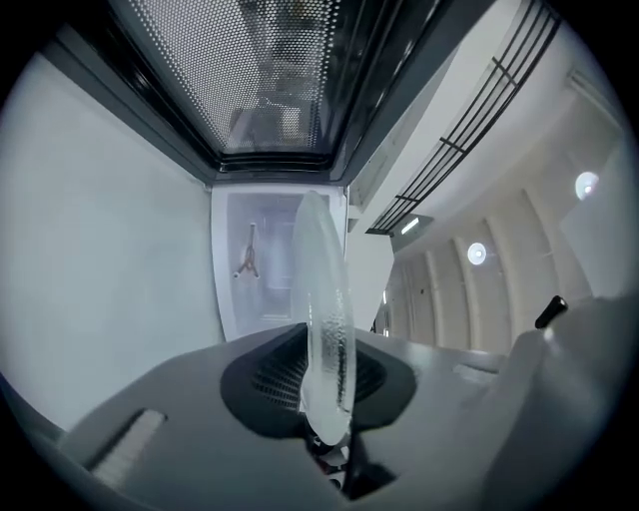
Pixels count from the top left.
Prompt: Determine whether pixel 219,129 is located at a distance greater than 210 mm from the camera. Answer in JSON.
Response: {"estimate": false}

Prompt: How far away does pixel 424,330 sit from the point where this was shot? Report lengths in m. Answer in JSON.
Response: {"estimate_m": 4.217}

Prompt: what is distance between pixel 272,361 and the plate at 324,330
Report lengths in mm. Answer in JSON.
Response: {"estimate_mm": 37}

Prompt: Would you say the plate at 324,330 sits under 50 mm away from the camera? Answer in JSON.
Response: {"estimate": false}

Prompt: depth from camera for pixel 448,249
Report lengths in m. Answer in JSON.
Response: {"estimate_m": 3.824}

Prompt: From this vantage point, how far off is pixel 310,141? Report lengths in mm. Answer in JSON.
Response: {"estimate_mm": 143}

